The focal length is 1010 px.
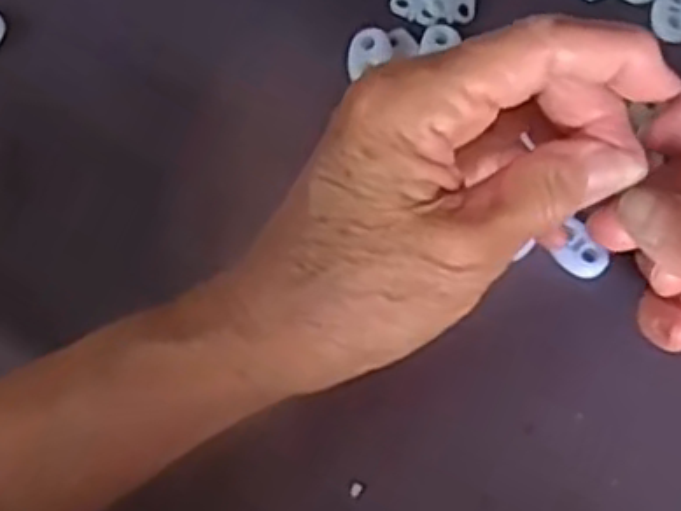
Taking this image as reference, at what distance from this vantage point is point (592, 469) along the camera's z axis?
0.31 m

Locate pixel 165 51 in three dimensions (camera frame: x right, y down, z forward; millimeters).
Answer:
(-64, -74, 370)

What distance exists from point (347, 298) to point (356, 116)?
4.6cm

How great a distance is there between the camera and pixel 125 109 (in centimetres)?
36.5

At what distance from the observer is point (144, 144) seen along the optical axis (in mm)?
365

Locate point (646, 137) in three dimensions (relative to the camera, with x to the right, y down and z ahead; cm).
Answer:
(8.9, -3.4, 29.2)

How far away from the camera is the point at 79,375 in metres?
0.27

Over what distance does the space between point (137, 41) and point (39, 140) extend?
0.05 metres

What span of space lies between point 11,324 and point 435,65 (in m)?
0.18

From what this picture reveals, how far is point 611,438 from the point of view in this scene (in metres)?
0.32

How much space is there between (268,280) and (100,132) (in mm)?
130

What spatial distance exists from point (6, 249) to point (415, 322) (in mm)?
154

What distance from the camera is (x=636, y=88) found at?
265 millimetres

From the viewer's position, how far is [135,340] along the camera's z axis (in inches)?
10.52

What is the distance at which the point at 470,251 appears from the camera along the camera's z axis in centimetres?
25.8

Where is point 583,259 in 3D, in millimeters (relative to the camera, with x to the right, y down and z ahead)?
(80, 1, 332)

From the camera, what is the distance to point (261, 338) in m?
0.26
